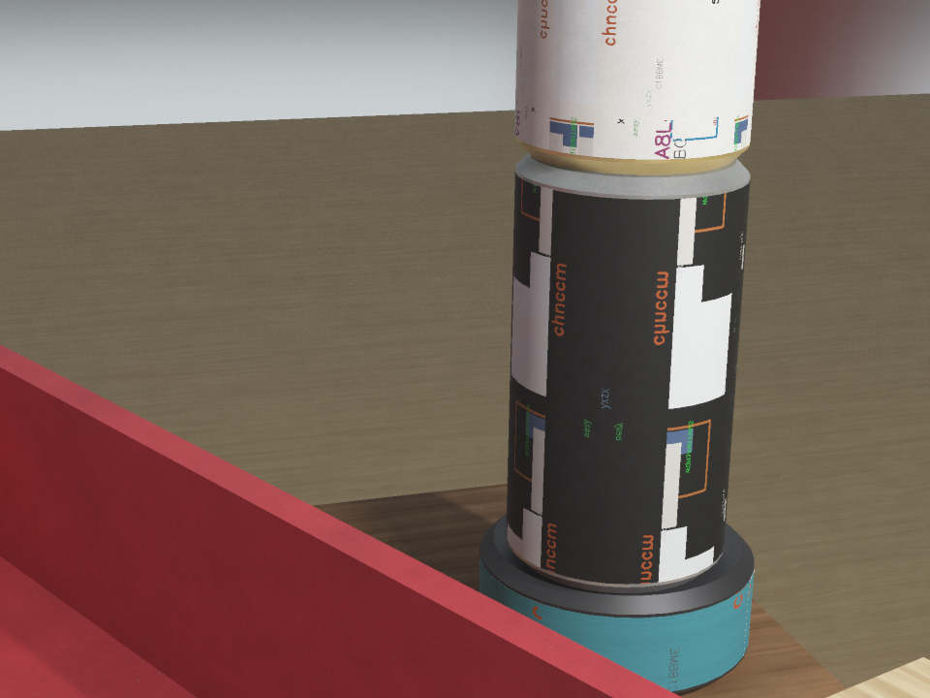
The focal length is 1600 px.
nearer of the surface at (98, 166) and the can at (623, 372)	can at (623, 372)
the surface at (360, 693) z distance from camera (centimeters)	40
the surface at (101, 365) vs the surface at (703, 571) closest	surface at (703, 571)
